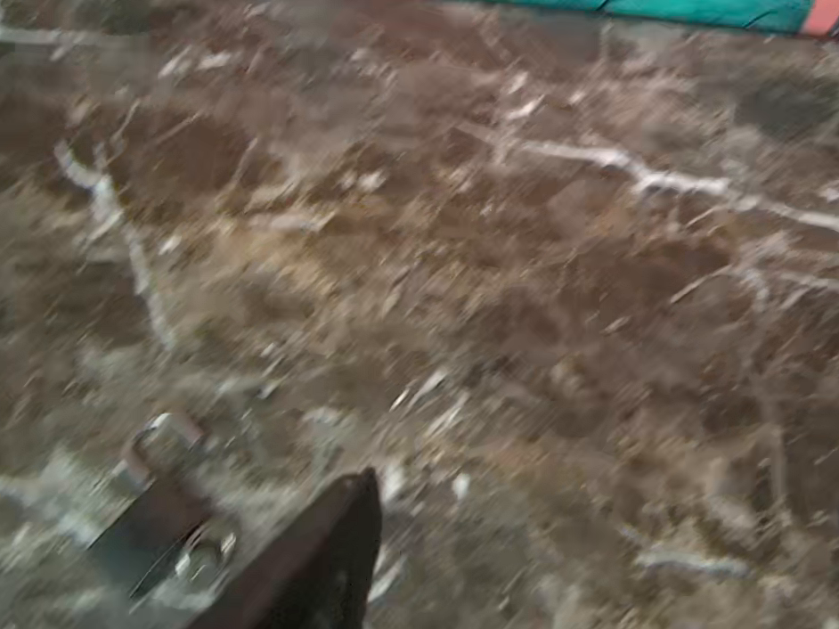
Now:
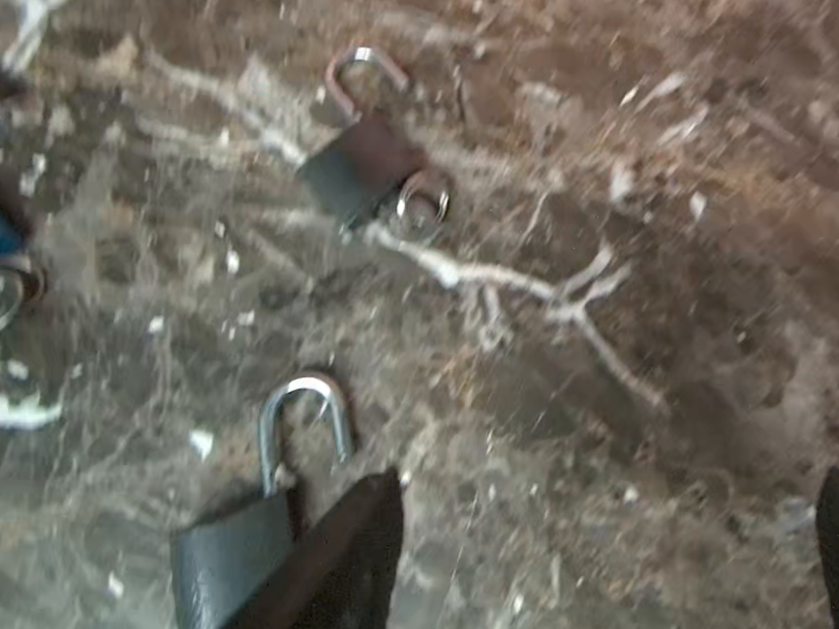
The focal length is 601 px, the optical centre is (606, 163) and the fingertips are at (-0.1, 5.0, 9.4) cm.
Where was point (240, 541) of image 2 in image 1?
out of view
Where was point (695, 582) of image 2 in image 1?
out of view
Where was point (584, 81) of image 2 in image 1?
[361, 395]
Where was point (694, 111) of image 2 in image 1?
[455, 399]
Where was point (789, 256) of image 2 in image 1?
[542, 512]
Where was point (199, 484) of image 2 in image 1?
out of view
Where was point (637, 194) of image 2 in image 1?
[407, 489]
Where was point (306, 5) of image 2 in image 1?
[111, 387]
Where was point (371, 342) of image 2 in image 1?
out of view
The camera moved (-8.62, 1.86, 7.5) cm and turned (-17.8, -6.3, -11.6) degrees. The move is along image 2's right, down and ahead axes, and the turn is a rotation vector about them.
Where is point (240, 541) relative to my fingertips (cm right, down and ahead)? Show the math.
In image 1: out of view, so can't triangulate
Depth ≈ 18.2 cm
Right of the camera ≈ -11.1 cm
Down from the camera ≈ 10.7 cm
Offset = (right, down, depth) − fingertips = (-11.1, 10.7, 18.2) − (-0.1, 5.0, 9.4) = (-11.0, 5.7, 8.8) cm
Between the fingers? no
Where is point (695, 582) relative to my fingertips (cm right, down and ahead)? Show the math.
In image 1: out of view, so can't triangulate
Depth ≈ 18.9 cm
Right of the camera ≈ 2.8 cm
Down from the camera ≈ 12.3 cm
Offset = (right, down, depth) − fingertips = (2.8, 12.3, 18.9) − (-0.1, 5.0, 9.4) = (2.9, 7.3, 9.5) cm
Between the fingers? no
